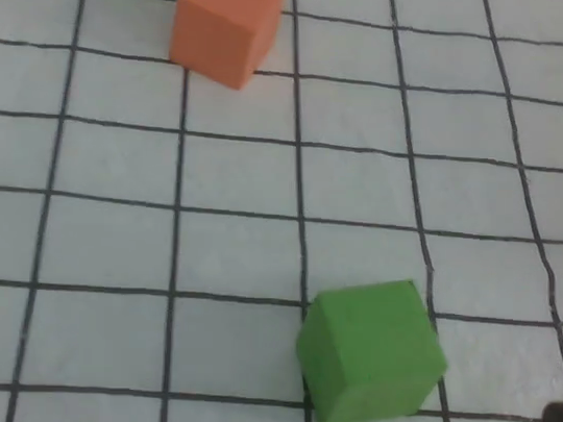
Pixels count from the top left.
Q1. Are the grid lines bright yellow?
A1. No, the grid lines are dark, close to black.

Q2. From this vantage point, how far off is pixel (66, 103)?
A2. 37.9 cm

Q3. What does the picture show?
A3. A green block and an orange block sit on a white surface marked with a grid of dark lines.

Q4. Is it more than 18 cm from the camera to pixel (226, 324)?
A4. yes

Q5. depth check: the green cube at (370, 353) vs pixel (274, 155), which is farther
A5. pixel (274, 155)

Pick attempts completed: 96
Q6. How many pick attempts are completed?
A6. 96 pick attempts

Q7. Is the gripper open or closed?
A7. It can't be told from this photo, as the gripper's jaws aren't clearly in view.

